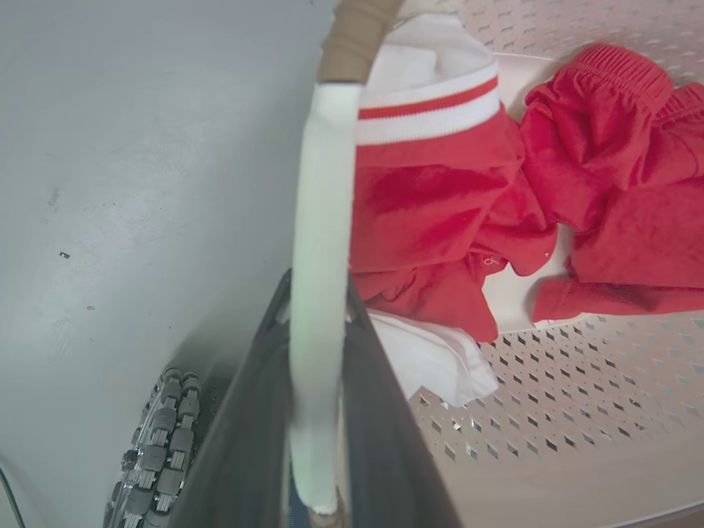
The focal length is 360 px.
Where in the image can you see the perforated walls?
(591, 396)

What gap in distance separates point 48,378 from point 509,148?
0.510m

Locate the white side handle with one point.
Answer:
[317, 182]

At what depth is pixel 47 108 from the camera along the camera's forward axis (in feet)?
1.058

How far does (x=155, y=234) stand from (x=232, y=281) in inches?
3.94

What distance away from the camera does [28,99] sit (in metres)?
0.315

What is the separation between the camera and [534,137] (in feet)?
0.832

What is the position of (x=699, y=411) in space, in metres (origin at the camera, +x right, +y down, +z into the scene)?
(0.243, 0.103, 0.256)

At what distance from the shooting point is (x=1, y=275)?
344mm

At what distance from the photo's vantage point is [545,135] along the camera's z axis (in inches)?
10.02

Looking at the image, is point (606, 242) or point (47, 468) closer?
point (606, 242)

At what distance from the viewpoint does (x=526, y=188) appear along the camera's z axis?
0.846 ft

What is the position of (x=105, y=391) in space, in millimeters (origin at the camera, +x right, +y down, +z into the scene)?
(-295, 154, 410)

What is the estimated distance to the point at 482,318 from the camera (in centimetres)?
27.2

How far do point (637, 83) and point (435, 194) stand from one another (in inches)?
6.10

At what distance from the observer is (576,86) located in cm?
23.5

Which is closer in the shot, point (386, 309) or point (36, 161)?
point (386, 309)

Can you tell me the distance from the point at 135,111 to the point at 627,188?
1.411ft

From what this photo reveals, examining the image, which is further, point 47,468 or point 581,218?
point 47,468
